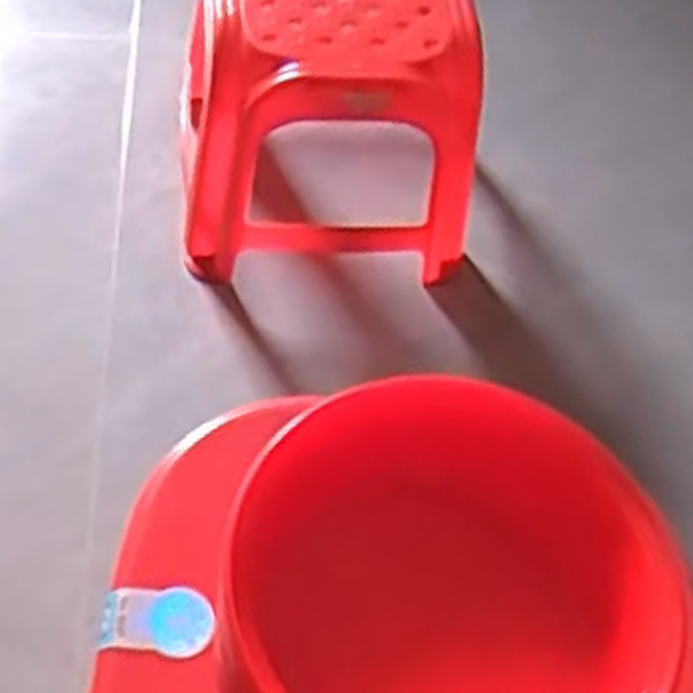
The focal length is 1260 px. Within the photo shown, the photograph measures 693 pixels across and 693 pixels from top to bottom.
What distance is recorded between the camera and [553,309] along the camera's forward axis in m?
1.313

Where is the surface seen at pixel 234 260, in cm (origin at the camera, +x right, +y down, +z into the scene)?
(-11.2, -8.7, 125.4)

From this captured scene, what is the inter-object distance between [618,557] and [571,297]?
2.726 ft

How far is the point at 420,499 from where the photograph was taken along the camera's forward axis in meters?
0.525

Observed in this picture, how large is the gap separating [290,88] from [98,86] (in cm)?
40.0

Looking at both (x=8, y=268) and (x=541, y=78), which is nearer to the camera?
(x=8, y=268)

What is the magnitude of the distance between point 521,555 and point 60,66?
1.085 m

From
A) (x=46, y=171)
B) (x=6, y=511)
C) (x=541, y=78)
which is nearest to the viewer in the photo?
(x=6, y=511)

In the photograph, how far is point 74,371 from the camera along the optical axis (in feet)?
3.928

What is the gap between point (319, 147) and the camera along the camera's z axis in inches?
55.58

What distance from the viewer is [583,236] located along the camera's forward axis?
139.7 cm

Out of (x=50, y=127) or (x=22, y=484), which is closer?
(x=22, y=484)

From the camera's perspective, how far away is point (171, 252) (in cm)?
130.5

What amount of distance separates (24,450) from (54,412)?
0.048 meters

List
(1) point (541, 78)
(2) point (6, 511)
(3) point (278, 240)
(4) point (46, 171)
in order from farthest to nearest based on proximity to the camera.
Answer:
(1) point (541, 78) > (4) point (46, 171) > (3) point (278, 240) > (2) point (6, 511)

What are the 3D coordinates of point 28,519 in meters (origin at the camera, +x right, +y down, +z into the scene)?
(-0.275, 0.149, 1.094)

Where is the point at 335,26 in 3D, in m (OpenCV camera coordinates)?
(-0.010, -0.296, 1.142)

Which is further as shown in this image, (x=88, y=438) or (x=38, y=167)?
(x=38, y=167)

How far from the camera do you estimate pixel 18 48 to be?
1.467 metres

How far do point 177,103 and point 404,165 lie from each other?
0.930ft

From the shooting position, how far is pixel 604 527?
519 mm

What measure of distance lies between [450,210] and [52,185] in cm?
43.9

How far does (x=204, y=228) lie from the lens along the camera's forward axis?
126.8 centimetres
